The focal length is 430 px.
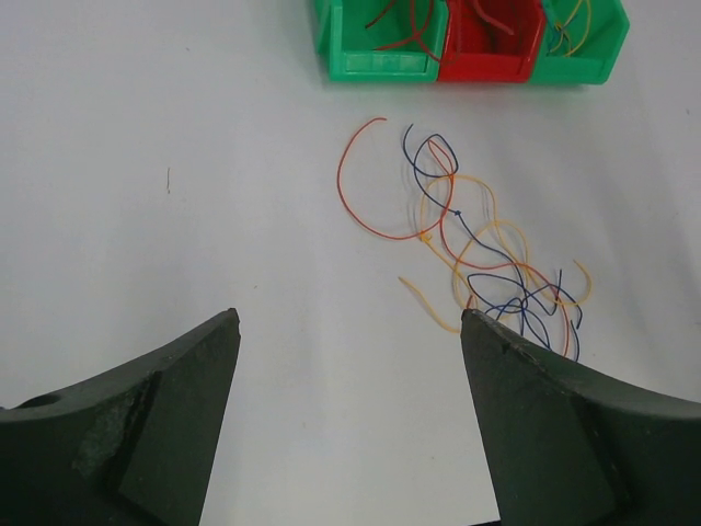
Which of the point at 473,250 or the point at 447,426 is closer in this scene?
the point at 447,426

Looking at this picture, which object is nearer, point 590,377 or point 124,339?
point 590,377

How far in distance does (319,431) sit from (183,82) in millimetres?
348

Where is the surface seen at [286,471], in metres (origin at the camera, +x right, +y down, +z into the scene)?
(-0.055, 0.165, 0.343)

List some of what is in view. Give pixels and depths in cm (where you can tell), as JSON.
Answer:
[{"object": "loose cables", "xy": [482, 243]}, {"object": "red bin", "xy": [490, 60], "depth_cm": 46.9}, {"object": "green bin", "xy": [378, 60], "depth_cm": 43.1}, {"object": "bare desk", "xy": [164, 164], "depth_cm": 38.4}]

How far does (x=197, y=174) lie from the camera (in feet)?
1.28

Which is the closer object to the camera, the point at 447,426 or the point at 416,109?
the point at 447,426

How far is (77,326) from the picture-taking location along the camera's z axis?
33.1cm

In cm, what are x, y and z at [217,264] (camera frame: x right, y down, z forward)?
(-11.9, -0.2, 37.3)

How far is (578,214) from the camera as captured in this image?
1.628ft

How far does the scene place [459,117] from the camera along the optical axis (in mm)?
488

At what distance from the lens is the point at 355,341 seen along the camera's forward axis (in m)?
0.39

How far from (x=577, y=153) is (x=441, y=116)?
0.18 meters

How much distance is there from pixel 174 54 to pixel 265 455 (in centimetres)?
38.3

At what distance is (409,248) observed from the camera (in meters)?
0.43

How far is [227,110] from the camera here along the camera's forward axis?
1.362 feet

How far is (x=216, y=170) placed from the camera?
0.40 metres

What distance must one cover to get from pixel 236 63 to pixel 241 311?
255 mm
